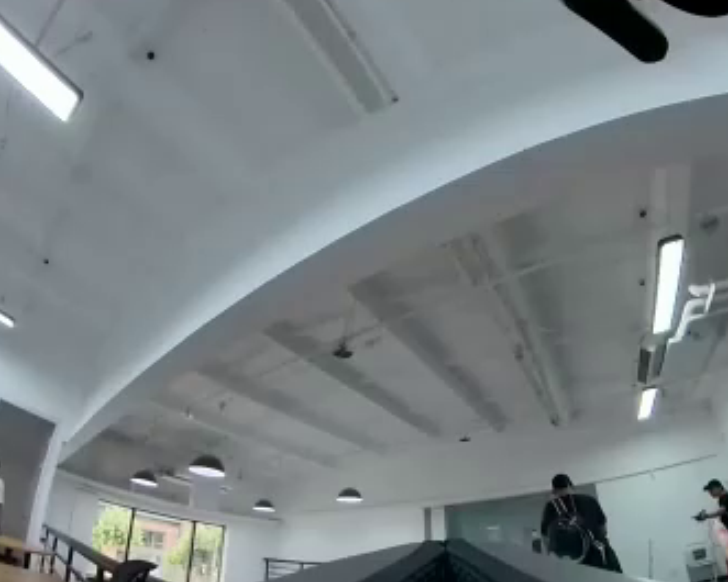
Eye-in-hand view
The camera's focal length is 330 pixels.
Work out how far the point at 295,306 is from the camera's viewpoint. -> 1525 mm
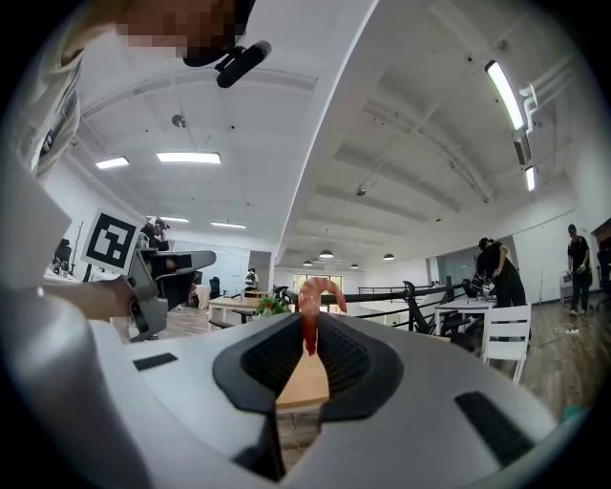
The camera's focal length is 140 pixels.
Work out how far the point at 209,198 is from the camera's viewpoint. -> 4291 mm
